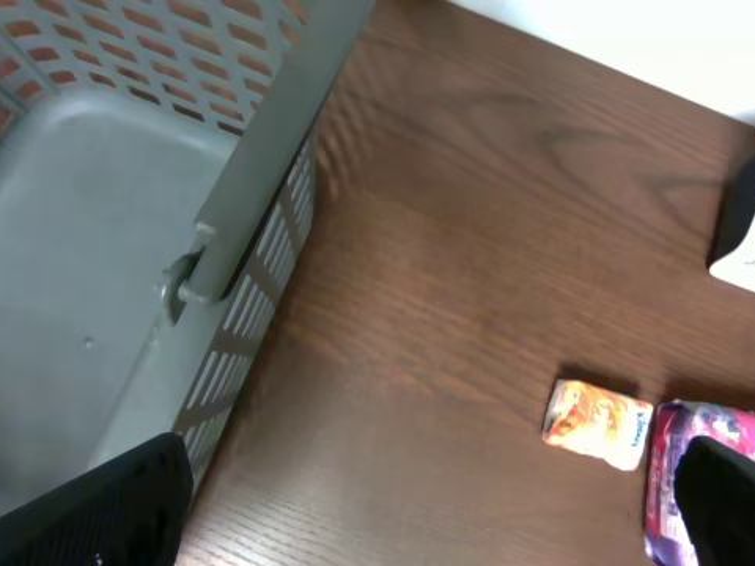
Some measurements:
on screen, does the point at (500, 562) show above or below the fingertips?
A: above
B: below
B
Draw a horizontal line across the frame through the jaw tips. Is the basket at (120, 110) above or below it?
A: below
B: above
B
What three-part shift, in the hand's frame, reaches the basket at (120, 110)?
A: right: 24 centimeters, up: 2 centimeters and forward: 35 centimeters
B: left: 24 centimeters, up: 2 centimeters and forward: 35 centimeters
B
